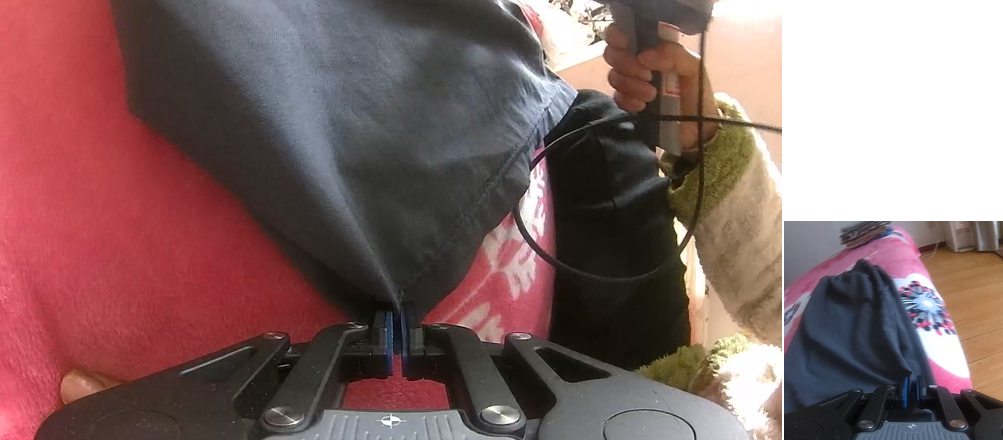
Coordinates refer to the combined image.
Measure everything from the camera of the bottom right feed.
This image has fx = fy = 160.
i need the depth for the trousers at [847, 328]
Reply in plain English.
The trousers at [847, 328] appears at a camera distance of 10 inches.
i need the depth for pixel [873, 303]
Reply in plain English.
Pixel [873, 303] appears at a camera distance of 11 inches.
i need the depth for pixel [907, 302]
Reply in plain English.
Pixel [907, 302] appears at a camera distance of 10 inches.
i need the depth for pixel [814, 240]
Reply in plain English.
Pixel [814, 240] appears at a camera distance of 53 inches.
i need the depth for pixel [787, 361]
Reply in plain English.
Pixel [787, 361] appears at a camera distance of 10 inches.
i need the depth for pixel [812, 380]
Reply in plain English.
Pixel [812, 380] appears at a camera distance of 8 inches.
